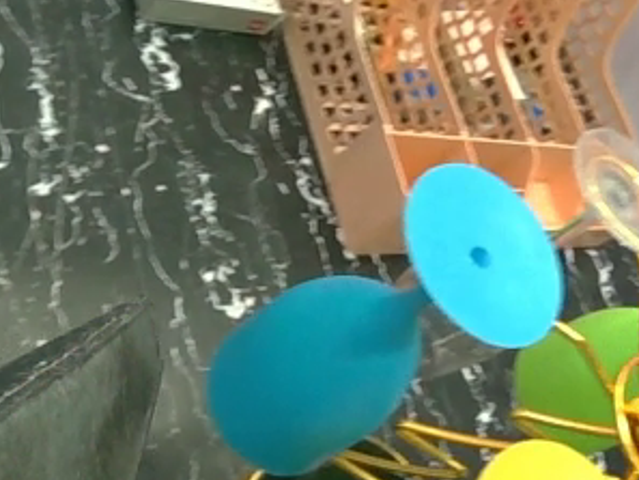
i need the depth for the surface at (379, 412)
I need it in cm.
Depth: 36.9 cm.
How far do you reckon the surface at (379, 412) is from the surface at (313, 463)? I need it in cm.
About 4.8 cm.
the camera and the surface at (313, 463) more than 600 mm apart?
no
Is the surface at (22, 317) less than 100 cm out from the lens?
yes
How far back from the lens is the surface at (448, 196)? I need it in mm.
Depth: 313 mm.
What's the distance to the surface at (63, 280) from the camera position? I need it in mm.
Depth: 553 mm.
